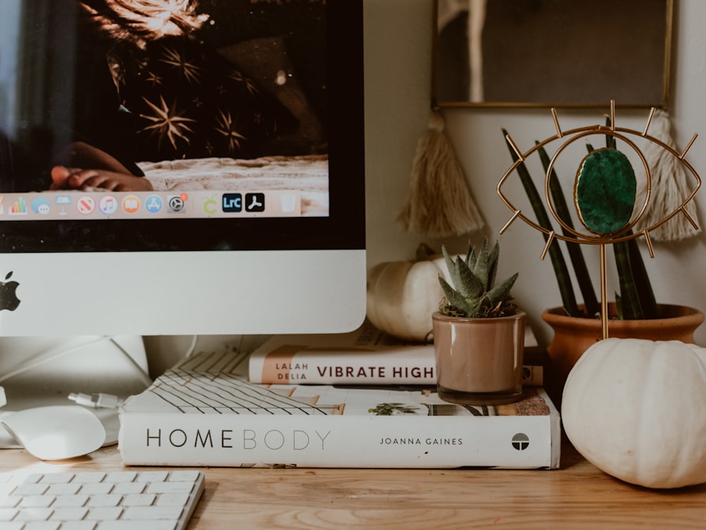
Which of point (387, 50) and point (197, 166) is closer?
point (197, 166)

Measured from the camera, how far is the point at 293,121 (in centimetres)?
63

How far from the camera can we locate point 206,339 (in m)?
0.88

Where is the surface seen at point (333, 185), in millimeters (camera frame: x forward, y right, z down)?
(627, -19, -79)

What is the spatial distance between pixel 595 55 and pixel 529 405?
49cm

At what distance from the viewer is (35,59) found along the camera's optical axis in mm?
630

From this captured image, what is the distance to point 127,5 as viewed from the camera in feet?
2.08

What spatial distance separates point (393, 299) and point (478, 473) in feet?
0.74

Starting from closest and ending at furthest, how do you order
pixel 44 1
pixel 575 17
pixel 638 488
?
pixel 638 488, pixel 44 1, pixel 575 17

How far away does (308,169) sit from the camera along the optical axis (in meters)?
0.63

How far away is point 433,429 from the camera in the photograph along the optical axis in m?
0.56

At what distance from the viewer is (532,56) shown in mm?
816

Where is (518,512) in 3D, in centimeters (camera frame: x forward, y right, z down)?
(49, 13, 19)

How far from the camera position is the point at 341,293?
0.62 m

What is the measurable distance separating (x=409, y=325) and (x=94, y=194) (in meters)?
0.36

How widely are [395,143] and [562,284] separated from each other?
300 mm

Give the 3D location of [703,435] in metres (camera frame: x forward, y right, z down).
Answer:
(0.49, 0.27, 0.13)

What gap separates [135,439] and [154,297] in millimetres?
137

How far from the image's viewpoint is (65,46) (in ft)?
2.07

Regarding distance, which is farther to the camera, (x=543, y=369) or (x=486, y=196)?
(x=486, y=196)

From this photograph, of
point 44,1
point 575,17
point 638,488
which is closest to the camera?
point 638,488

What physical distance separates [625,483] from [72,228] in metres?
0.57

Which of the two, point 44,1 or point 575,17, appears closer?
point 44,1
